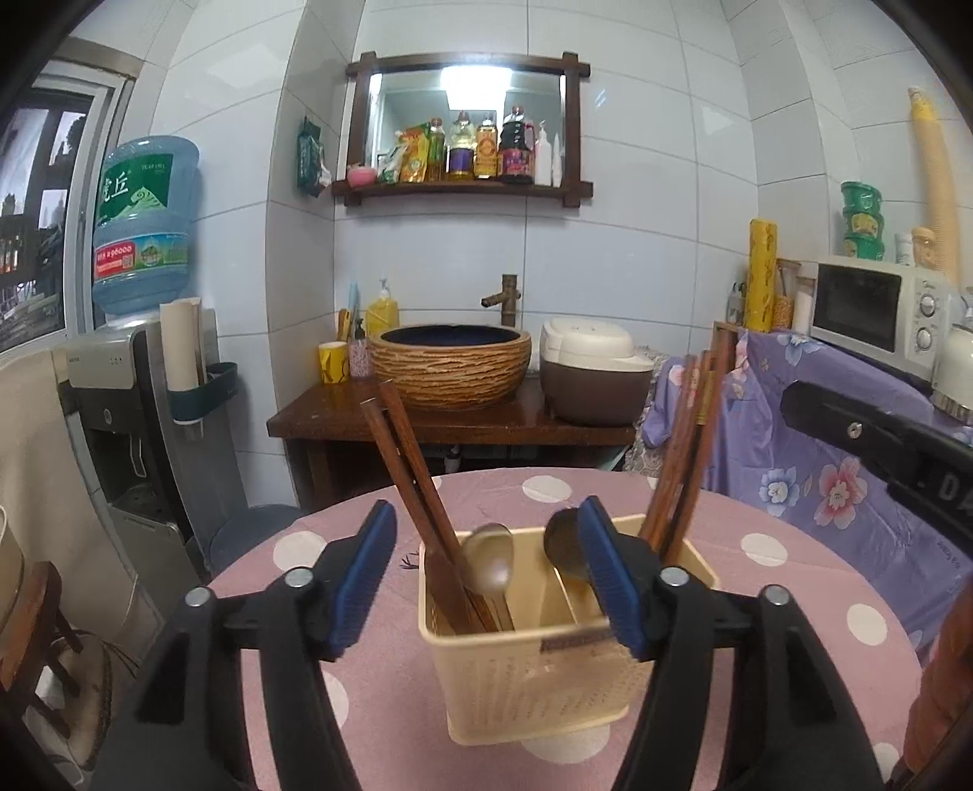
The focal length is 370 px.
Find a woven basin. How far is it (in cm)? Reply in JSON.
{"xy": [450, 365], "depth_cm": 71.5}
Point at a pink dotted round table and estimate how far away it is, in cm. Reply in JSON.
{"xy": [791, 548], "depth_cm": 34.0}
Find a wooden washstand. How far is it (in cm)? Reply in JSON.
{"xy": [450, 426], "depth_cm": 72.0}
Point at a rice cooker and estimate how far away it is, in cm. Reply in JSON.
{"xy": [593, 378], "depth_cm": 66.7}
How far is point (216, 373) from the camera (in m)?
0.641
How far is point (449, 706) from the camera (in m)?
0.158
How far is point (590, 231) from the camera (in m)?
1.025
